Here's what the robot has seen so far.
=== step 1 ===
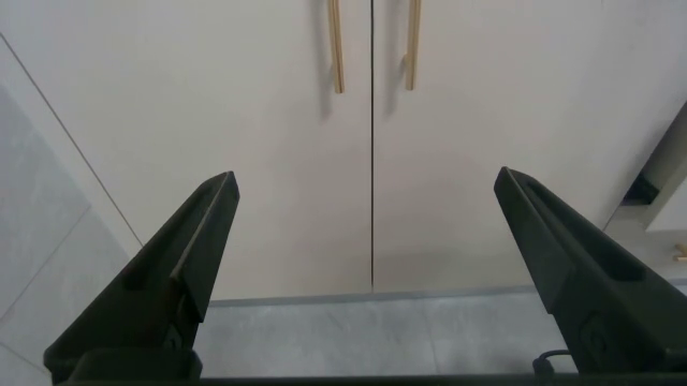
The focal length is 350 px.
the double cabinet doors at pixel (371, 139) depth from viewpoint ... 51.8 centimeters
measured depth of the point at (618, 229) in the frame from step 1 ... 62.5 centimeters
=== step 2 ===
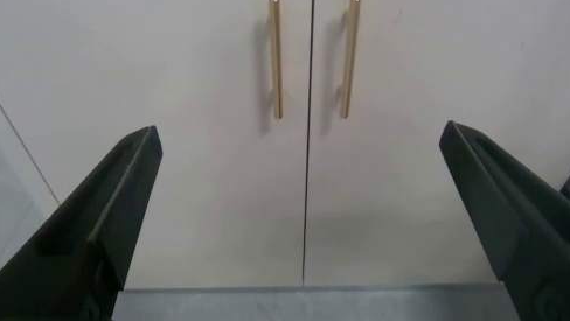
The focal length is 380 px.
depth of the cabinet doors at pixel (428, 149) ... 60.3 centimeters
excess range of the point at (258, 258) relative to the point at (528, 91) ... 26.8 centimeters
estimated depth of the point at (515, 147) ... 61.1 centimeters
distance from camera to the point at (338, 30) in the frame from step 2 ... 46.1 centimeters
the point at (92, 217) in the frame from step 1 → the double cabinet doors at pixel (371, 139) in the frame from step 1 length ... 45.0 centimeters
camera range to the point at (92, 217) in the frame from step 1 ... 54.1 centimeters
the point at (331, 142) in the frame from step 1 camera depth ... 51.7 centimeters
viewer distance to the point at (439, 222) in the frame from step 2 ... 73.5 centimeters
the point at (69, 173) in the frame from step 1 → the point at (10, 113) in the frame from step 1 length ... 10.1 centimeters
